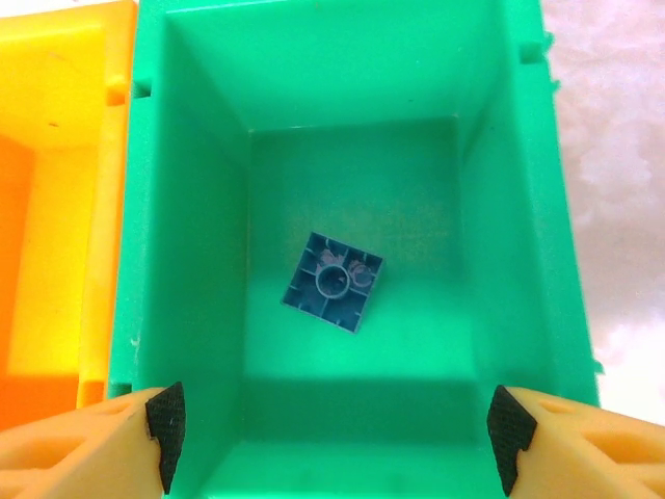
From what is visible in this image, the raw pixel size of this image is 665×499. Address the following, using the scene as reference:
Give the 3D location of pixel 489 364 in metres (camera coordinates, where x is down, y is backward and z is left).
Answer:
(0.040, -0.148, -0.057)

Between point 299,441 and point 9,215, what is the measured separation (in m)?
0.180

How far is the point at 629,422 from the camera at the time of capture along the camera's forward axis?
71 millimetres

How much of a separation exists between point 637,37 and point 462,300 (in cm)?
14.5

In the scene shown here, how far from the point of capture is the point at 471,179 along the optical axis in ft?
0.527

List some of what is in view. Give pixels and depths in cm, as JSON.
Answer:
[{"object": "small blue plastic brick", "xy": [331, 281], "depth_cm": 17.4}, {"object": "green rectangular plastic bin", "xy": [187, 208], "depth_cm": 13.5}]

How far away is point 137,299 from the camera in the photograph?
0.364 ft

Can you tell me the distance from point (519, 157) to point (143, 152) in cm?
10.5

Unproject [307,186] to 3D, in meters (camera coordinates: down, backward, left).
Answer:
(-0.032, -0.193, 0.012)

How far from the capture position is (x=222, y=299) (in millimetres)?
160

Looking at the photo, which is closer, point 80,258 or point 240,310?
point 240,310

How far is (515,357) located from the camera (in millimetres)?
119

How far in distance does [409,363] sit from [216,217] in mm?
99

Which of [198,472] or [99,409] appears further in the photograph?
[198,472]

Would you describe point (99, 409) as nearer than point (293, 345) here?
Yes

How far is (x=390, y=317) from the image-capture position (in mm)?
177

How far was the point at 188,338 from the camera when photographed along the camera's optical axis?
0.131 metres

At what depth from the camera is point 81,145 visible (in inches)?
8.19
